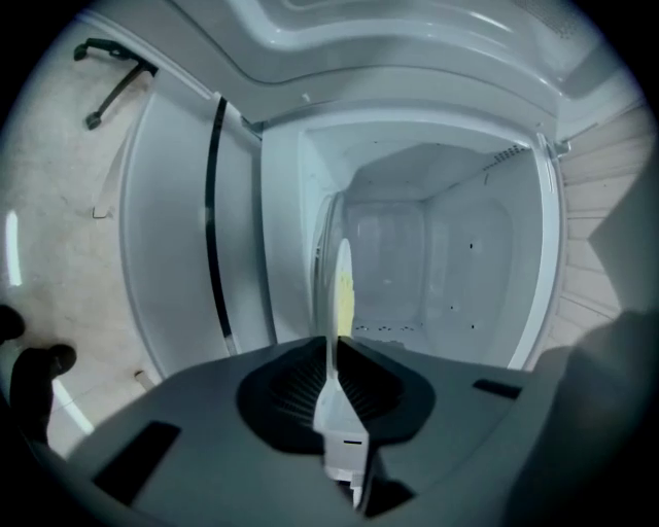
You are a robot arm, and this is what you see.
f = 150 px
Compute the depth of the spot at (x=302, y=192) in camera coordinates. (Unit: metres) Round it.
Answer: about 0.10 metres
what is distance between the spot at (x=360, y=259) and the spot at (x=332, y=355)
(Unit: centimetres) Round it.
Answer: about 22 centimetres
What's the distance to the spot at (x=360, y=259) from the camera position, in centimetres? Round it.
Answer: about 30 centimetres
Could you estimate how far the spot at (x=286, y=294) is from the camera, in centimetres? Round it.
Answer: about 11 centimetres
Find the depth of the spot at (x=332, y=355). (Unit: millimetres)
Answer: about 100 millimetres
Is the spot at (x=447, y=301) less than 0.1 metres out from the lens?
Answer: no
